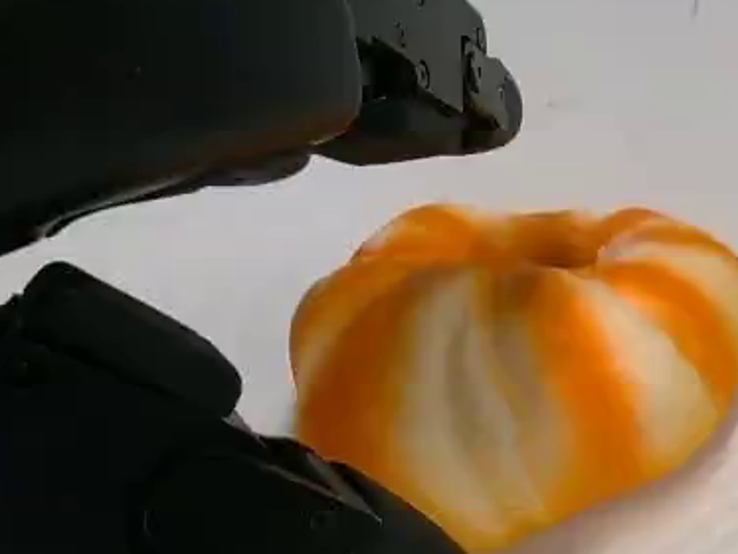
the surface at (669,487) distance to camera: 16.3 cm.
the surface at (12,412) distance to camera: 7.9 cm.
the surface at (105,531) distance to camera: 8.3 cm.
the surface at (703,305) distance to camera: 16.3 cm.
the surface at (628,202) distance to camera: 23.3 cm.
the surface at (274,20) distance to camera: 7.5 cm.
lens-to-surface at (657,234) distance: 18.0 cm.
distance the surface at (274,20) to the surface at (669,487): 13.4 cm.
